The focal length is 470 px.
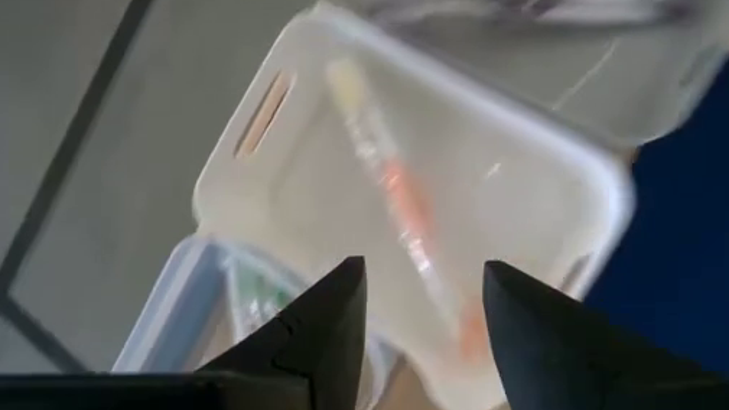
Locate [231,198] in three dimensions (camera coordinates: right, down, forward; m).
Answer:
(-0.079, -0.004, 0.281)

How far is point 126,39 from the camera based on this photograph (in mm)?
1455

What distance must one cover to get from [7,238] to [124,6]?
2.772 ft

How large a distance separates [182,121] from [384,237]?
1245mm

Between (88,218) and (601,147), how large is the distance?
5.151 ft

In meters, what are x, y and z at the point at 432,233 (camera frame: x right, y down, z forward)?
(0.038, 0.016, 0.262)

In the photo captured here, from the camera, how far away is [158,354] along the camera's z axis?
1.017 ft

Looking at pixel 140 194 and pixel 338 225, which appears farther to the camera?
pixel 140 194

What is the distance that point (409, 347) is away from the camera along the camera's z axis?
246 millimetres

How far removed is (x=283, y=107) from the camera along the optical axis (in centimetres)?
28.3

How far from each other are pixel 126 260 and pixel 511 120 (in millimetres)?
1424

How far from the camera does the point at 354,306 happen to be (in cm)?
8.6

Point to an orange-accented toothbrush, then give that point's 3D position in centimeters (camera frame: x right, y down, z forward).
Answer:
(400, 214), at (2.1, 0.5, 26.7)

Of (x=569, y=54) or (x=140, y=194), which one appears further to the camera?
(x=140, y=194)

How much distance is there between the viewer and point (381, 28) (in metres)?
0.237

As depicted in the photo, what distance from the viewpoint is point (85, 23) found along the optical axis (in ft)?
5.024

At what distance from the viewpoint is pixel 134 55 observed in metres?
1.444

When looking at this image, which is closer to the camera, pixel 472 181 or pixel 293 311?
pixel 293 311
